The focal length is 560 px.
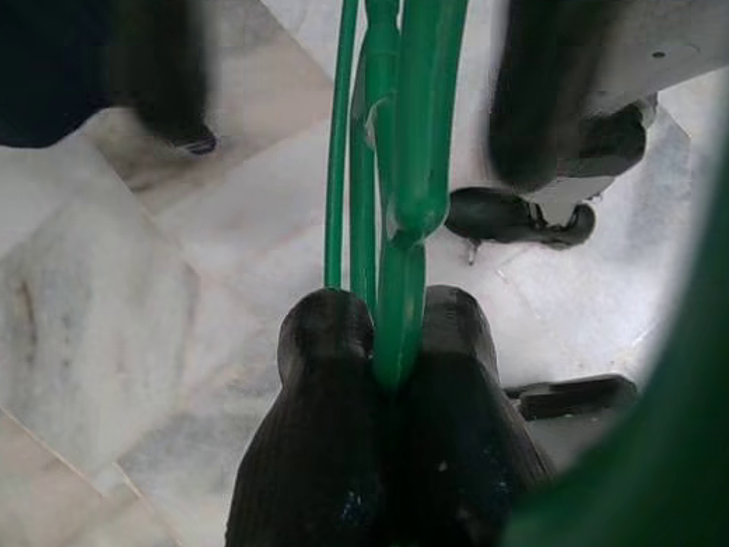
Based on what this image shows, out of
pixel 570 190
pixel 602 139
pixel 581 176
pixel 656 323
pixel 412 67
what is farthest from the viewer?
pixel 656 323

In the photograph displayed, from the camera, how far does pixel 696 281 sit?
8.2 centimetres

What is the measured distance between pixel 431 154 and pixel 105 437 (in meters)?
0.76

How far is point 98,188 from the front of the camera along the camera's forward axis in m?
0.74

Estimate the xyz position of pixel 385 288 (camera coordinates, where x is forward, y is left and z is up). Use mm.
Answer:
(73, -3, -2)

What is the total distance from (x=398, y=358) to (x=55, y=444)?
2.552ft

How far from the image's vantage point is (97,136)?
750 millimetres

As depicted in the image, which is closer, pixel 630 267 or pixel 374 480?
pixel 374 480

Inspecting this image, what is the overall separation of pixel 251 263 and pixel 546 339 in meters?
0.38

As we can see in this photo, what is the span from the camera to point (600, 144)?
37.2 centimetres

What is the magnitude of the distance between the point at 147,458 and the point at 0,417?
209 mm

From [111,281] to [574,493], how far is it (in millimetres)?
747

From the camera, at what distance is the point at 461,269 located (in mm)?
702

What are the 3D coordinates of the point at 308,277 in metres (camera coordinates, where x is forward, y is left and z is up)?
(0.717, 0.072, -0.006)

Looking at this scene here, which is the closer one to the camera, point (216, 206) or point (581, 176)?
point (581, 176)

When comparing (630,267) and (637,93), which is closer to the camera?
(637,93)

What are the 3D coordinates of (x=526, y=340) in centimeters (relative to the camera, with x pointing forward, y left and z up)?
(68.9, -19.5, -8.2)

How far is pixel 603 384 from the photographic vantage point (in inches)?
14.30

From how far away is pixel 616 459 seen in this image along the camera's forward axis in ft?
0.26

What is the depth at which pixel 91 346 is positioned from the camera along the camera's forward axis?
0.72 m

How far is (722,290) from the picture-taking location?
0.258ft

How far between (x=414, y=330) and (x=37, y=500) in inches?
31.76

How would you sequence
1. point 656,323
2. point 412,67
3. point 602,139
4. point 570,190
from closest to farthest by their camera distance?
point 412,67 < point 602,139 < point 570,190 < point 656,323
